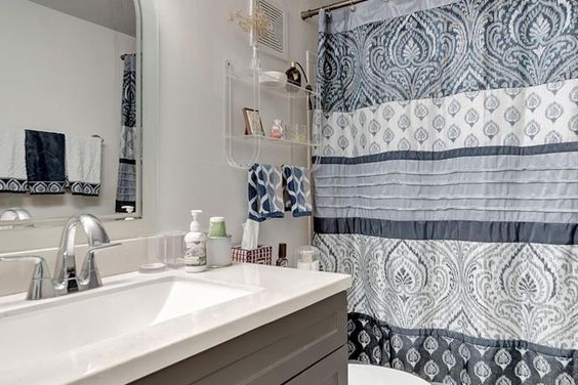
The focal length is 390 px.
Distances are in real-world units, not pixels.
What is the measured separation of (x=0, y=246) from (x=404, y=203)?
143 centimetres

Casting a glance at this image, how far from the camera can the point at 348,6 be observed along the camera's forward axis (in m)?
1.88

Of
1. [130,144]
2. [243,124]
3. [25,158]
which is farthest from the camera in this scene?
[243,124]

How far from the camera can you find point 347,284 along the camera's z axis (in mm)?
1054

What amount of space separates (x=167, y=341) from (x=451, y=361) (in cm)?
142

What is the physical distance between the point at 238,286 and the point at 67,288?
1.32 feet

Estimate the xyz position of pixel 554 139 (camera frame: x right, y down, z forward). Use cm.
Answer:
(103, -20, 138)

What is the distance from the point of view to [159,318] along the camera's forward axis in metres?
1.08

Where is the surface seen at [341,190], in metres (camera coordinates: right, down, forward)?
(0.29, -0.01, 1.96)

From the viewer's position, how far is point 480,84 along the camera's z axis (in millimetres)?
1555

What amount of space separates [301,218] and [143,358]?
138cm

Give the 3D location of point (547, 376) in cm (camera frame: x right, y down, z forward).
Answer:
(100, 70, 138)

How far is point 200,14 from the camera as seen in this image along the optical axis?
1.45m

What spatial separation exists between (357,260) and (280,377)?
1118mm

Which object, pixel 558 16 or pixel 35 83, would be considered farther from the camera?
pixel 558 16

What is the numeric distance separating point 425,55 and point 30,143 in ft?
5.01

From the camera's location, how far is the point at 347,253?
76.0 inches

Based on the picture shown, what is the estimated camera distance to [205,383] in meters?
0.71

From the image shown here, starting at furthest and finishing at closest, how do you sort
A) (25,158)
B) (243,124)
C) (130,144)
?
(243,124)
(130,144)
(25,158)

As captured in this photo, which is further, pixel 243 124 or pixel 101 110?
pixel 243 124

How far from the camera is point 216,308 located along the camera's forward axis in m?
0.82

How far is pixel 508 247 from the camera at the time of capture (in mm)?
1477
